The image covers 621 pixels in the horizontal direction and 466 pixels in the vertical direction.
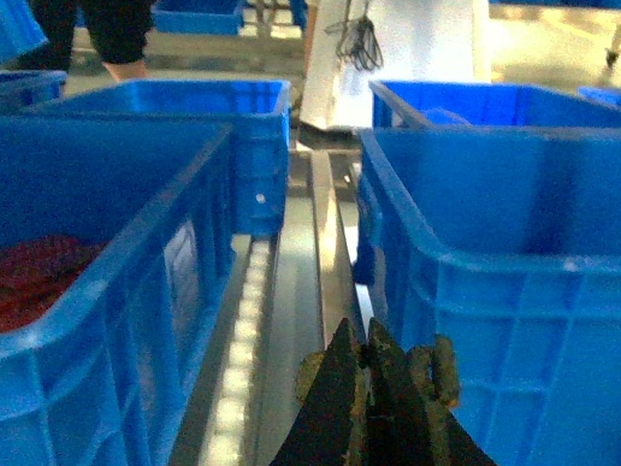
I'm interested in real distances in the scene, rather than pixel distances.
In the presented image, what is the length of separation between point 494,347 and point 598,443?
0.101 m

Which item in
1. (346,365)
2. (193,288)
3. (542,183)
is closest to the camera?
(346,365)

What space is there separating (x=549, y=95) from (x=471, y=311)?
805 millimetres

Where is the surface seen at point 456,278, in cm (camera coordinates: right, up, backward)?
(7.2, -2.3, -23.9)

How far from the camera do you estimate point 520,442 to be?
11.07 inches

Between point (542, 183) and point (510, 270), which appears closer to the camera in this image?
point (510, 270)

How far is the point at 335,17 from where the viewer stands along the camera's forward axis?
50.90 inches

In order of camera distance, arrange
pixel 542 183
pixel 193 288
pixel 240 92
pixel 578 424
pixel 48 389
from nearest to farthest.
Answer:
pixel 48 389 < pixel 578 424 < pixel 193 288 < pixel 542 183 < pixel 240 92

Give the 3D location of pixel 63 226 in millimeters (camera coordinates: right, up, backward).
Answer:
(-311, 8, -619)

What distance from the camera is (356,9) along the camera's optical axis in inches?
48.55

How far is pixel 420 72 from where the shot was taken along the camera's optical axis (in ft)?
4.177

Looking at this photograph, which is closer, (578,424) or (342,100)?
(578,424)

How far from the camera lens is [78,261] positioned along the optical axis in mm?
524

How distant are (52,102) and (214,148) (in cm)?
39.0

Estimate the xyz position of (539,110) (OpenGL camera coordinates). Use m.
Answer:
(0.448, 0.240, -0.938)

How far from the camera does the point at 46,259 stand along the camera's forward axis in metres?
0.533

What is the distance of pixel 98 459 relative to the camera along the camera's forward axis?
0.237 metres

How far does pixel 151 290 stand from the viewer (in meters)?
0.294

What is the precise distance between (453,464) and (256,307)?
47.4 cm

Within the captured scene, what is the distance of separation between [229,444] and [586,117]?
761 mm

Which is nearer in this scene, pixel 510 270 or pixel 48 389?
pixel 48 389

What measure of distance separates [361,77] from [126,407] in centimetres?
114.9

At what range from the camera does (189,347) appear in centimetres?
40.6
